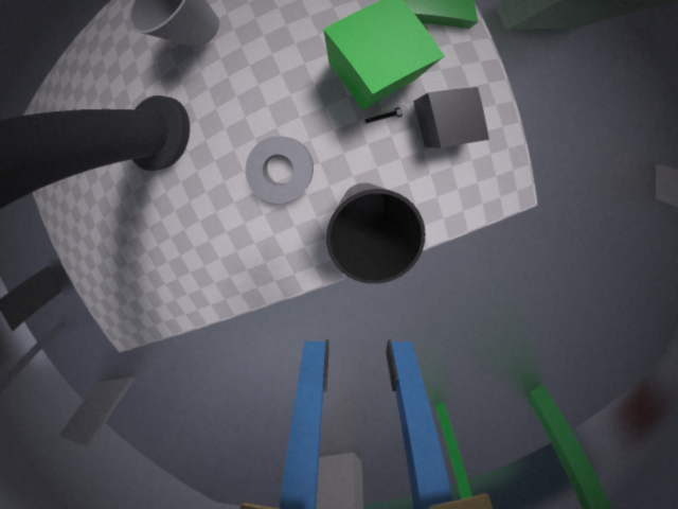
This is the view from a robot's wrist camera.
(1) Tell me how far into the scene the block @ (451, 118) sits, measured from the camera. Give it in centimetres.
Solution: about 20.6 cm
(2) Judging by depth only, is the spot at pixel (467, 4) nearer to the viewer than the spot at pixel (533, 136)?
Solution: yes
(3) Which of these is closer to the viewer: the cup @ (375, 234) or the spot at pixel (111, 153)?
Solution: the spot at pixel (111, 153)
